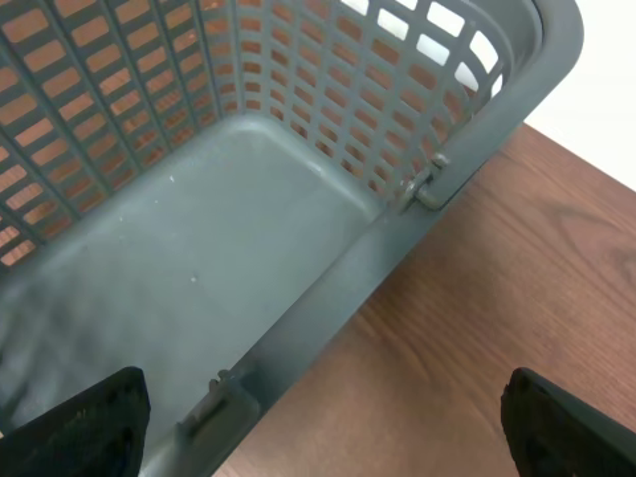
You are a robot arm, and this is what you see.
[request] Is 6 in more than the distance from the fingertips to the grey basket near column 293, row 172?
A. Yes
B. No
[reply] B
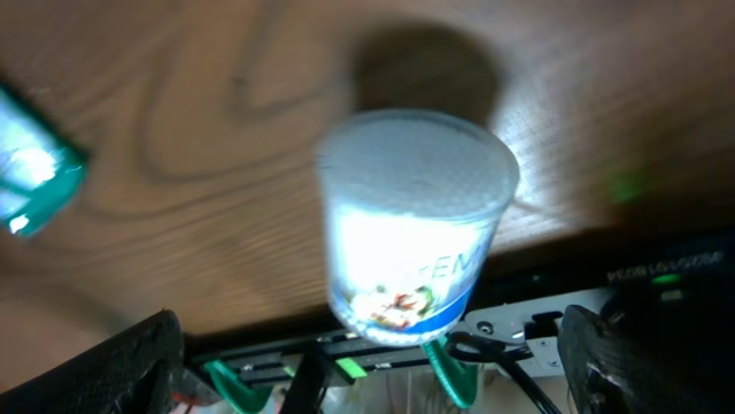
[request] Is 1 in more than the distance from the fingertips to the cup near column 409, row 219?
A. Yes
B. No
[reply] B
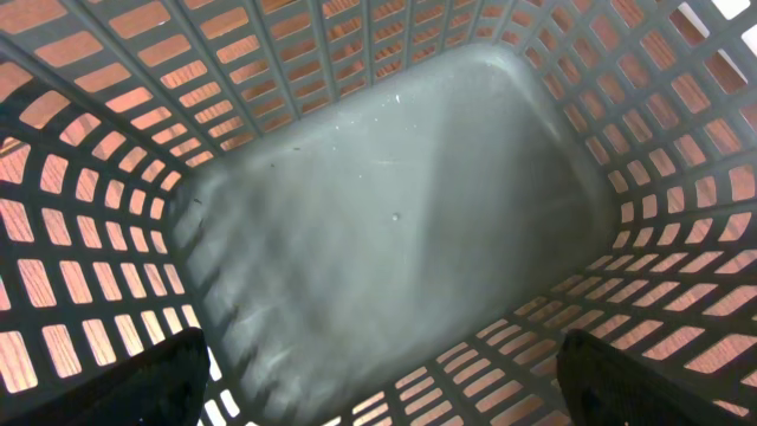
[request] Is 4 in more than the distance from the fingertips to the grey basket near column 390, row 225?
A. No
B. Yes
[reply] A
